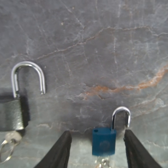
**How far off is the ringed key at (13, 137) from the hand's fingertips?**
0.08m

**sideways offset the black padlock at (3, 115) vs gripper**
left: 0.08m

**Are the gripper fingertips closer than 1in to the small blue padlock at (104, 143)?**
yes

